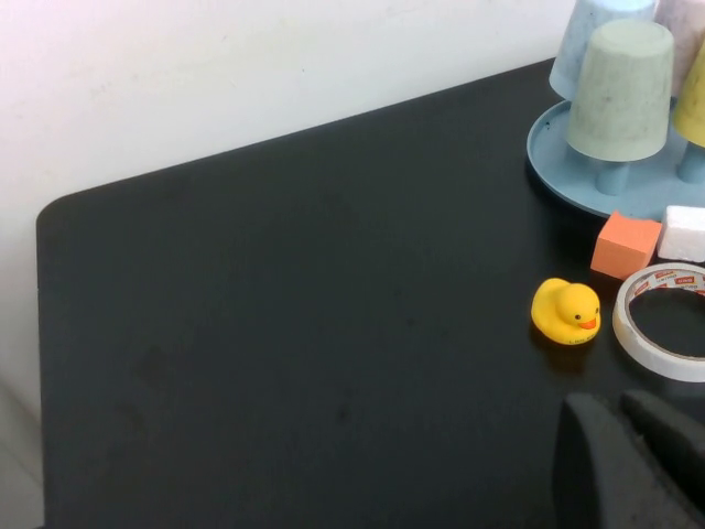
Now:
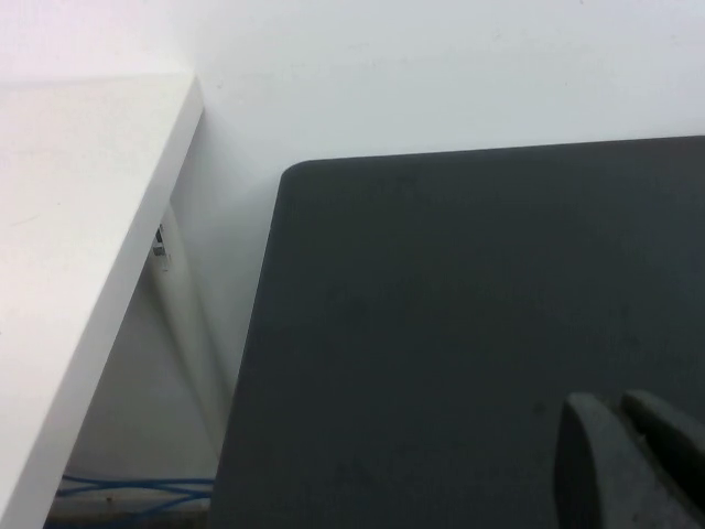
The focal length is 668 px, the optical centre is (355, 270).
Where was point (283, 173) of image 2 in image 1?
[38, 217]
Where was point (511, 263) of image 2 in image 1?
[295, 271]
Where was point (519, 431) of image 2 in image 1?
[332, 447]
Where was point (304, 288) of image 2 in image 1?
[93, 352]
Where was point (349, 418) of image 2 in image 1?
[171, 485]
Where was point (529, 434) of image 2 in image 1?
[341, 448]
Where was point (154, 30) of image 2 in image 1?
out of view
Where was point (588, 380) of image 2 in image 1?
[382, 376]
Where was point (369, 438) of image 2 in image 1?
[195, 500]
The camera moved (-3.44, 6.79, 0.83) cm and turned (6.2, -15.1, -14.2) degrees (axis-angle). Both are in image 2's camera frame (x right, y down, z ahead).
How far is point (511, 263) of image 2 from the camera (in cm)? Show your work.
In image 1: (295, 271)
Lens distortion: small
With the camera's turn undone = (295, 271) rotated by (-6.2, 15.1, 14.2) degrees = (463, 351)
Shift in y = 351 - 263 = 88 px
Pixels from centre = 351 - 270 = 81 px
Depth = (focal length * move down - pixels from centre * move ahead) / shift = (668 * 6.79 - 81 * 0.83) / 88 = (4535.72 - 67.23) / 88 = 4468.49 / 88 = 50.8 cm
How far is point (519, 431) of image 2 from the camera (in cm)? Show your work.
In image 1: (332, 447)
Lens distortion: small
With the camera's turn undone = (332, 447) rotated by (-6.2, 15.1, 14.2) degrees = (456, 541)
Shift in y = 541 - 431 = 110 px
Pixels from centre = 541 - 270 = 271 px
Depth = (focal length * move down - pixels from centre * move ahead) / shift = (668 * 6.79 - 271 * 0.83) / 110 = (4535.72 - 224.93) / 110 = 4310.79 / 110 = 39.2 cm
